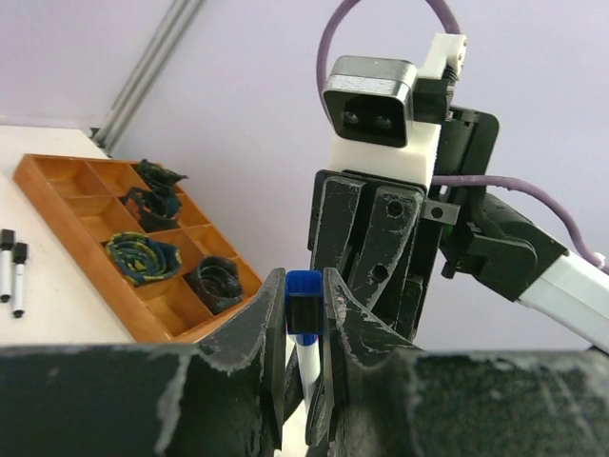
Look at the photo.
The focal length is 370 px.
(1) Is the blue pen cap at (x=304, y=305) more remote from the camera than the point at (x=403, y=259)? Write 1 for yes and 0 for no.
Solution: 0
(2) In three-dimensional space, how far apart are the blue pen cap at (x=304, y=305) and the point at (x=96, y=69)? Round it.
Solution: They're about 29 inches apart.
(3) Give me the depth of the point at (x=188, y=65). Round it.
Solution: About 29 inches from the camera.
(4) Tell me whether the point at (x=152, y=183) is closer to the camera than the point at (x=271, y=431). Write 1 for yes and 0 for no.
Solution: 0
